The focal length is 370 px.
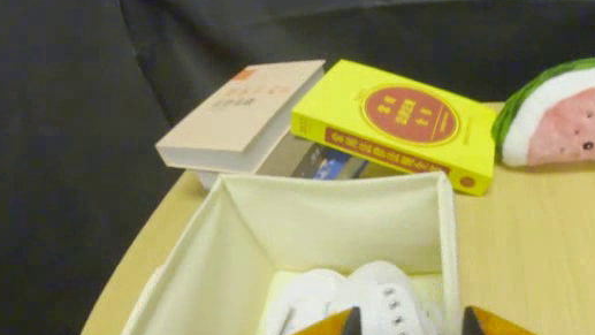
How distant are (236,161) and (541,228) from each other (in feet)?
1.209

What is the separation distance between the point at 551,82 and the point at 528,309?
32.4cm

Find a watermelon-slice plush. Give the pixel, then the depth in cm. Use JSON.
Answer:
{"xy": [593, 117], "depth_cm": 34.5}

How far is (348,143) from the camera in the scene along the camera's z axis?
0.460 metres

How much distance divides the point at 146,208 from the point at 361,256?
76.6cm

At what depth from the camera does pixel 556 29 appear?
0.547m

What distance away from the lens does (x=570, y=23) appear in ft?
1.731

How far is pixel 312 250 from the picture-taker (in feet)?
1.083

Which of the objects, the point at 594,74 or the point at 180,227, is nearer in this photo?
the point at 594,74

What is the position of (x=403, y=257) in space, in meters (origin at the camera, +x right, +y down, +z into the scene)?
(0.086, 0.089, 0.299)

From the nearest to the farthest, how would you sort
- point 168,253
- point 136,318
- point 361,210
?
point 136,318 → point 361,210 → point 168,253

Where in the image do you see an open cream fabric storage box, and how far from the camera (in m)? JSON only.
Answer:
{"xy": [322, 219], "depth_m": 0.294}

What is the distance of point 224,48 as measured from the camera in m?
0.816

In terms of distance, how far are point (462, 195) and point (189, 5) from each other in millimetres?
746

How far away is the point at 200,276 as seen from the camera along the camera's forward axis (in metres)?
0.274

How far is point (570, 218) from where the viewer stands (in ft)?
1.116

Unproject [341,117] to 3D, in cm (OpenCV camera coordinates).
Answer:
(5.4, -7.1, 46.4)

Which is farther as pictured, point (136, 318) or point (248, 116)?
point (248, 116)

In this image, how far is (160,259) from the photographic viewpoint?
476mm
